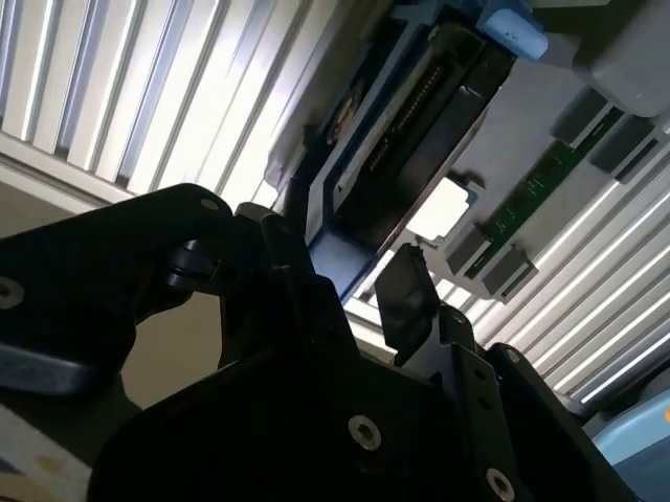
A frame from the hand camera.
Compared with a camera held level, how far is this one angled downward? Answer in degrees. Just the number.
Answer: 57
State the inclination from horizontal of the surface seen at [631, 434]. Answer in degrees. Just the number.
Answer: 6
